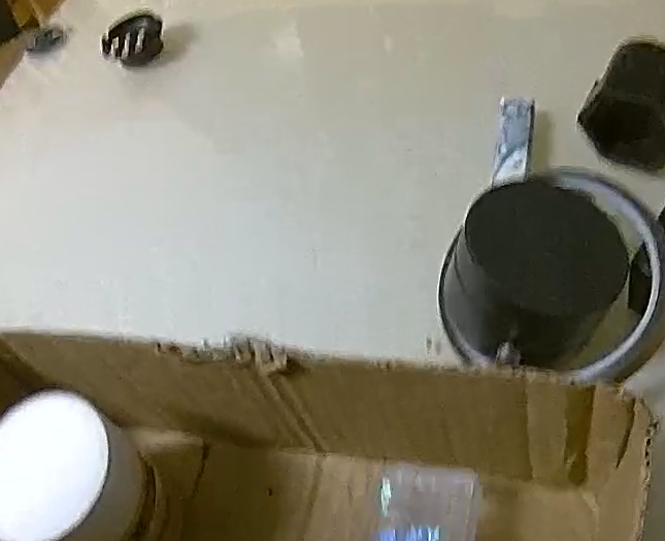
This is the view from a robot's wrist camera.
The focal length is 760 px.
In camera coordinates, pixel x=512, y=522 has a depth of 24.0cm.
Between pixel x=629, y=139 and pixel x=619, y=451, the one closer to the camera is pixel x=619, y=451.
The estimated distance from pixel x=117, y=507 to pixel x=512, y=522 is 12.9cm.
